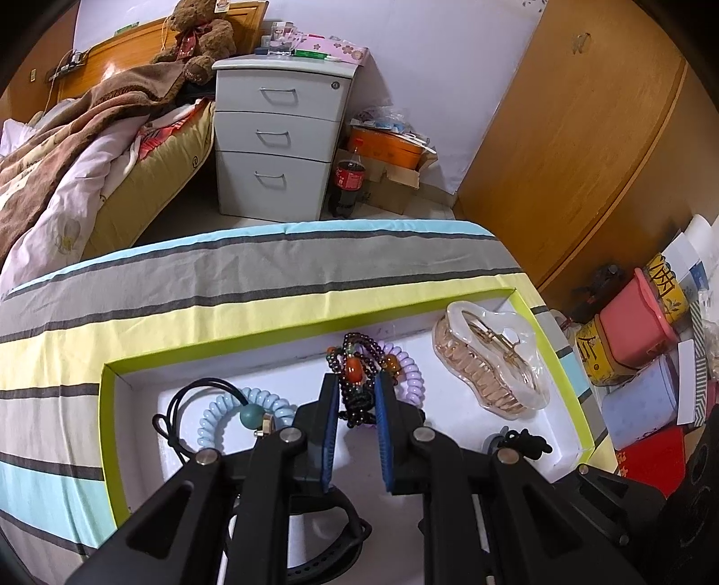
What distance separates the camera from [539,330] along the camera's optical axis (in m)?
0.176

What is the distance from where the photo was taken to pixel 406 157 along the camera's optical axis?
931 millimetres

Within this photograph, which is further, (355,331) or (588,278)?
(588,278)

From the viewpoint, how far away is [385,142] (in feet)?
2.917

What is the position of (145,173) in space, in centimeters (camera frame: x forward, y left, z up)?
(45.0, 49.3, 31.9)

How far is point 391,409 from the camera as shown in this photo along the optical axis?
0.092 metres

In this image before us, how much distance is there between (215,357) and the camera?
12.2 cm

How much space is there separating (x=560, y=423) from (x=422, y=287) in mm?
160

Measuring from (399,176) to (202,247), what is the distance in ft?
3.088

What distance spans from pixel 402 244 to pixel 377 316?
0.108 m

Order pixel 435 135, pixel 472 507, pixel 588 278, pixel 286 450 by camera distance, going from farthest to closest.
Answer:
pixel 435 135
pixel 588 278
pixel 286 450
pixel 472 507

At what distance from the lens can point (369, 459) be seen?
0.129m

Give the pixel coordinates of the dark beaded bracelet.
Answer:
[357, 382]

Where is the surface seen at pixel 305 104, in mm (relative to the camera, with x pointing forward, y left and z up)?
(592, 136, 559)

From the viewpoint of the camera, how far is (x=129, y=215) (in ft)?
1.430

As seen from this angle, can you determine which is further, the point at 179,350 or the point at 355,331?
the point at 355,331

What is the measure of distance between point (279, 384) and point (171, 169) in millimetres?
716

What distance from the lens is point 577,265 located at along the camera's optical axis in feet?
1.731
